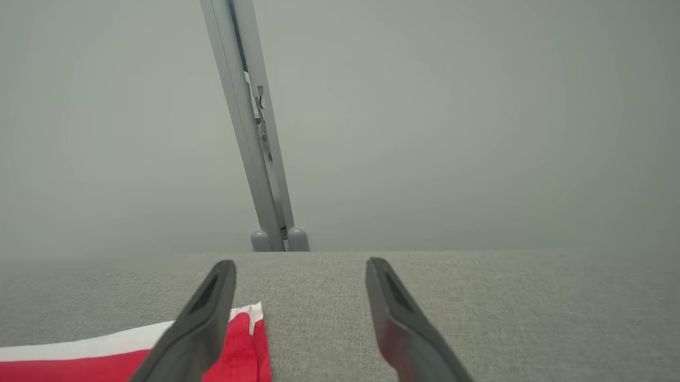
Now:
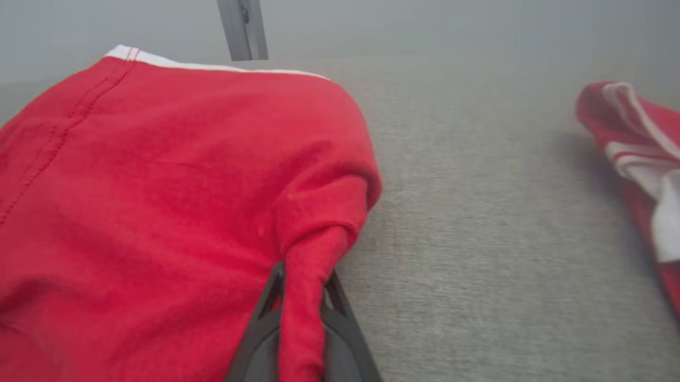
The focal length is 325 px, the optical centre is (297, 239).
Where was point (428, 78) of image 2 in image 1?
[459, 304]
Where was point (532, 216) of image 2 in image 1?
out of view
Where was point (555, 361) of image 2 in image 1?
out of view
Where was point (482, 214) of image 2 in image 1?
out of view
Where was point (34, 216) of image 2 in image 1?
out of view
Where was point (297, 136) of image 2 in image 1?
out of view
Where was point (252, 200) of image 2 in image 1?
out of view
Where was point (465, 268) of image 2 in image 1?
out of view
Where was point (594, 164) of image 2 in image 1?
out of view
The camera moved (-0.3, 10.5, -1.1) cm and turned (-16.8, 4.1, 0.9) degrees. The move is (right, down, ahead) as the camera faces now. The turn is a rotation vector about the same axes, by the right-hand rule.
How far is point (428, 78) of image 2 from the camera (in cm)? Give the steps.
Match in image 1: (459, 304)
Lens distortion: small
Corrected for the turn = (459, 304) rotated by (16.8, -4.1, -0.9) degrees = (429, 205)
Disparity in y = 205 - 78 = 127 px
Pixels from centre = 205 - 239 = -34 px
Depth = (focal length * move down - pixels from centre * move ahead) / disparity = (325 * 10.5 - (-34) * (-1.1)) / 127 = (3412.5 - 37.4) / 127 = 3375.1 / 127 = 26.6 cm
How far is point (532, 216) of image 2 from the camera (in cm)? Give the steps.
Match in image 1: out of view, so can't triangulate
Depth by eye ~ 14.6 cm
